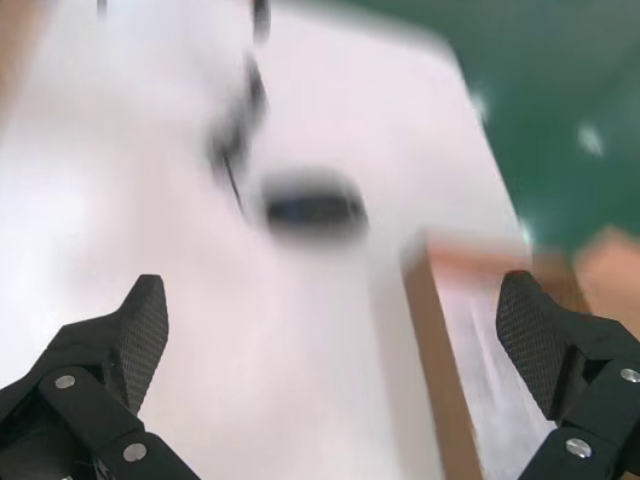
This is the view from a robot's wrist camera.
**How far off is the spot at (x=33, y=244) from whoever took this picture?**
14.0 in

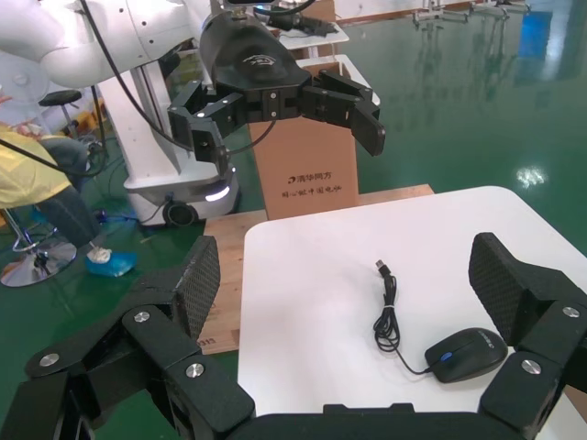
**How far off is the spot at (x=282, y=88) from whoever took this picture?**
13.3 in

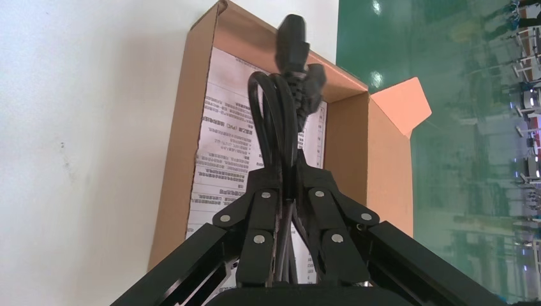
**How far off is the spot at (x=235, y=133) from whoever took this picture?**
9.5 in

